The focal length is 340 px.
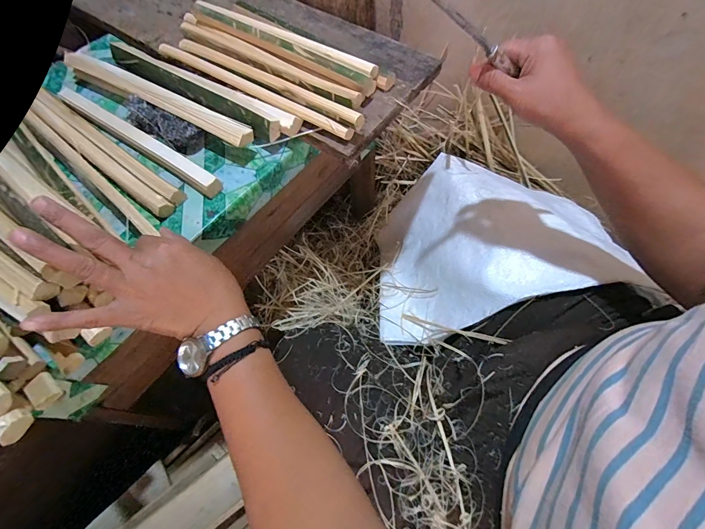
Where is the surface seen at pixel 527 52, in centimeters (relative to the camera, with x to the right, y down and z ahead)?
(16.6, -20.2, 32.7)

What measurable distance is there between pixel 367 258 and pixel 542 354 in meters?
0.408

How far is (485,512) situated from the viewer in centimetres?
31.1

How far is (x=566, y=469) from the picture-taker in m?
0.227

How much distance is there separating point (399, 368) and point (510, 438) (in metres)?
0.171

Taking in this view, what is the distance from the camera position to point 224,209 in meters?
0.379

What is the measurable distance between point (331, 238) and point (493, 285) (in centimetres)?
36.8

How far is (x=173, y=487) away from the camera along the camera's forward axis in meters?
0.441

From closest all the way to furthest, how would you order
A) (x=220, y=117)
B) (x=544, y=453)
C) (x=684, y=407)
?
(x=684, y=407) < (x=544, y=453) < (x=220, y=117)

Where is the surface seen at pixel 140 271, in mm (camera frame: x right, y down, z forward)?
(-168, 6, 272)

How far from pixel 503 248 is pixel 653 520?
36.8 centimetres

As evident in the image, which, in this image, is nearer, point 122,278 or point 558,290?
point 122,278

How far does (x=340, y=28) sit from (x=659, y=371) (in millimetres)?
546

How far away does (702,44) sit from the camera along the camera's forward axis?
56.0 centimetres

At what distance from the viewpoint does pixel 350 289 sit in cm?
64.0

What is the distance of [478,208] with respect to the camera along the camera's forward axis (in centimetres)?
54.9

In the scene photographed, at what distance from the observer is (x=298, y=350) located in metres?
0.522

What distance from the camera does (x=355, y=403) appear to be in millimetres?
438

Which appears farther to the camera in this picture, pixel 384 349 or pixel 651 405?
pixel 384 349

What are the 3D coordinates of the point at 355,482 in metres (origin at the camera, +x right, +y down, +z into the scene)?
(0.002, 0.173, 0.274)

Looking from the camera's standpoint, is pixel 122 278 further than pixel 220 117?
No

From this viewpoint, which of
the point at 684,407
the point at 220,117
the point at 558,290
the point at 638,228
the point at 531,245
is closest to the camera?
the point at 684,407

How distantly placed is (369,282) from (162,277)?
430 mm
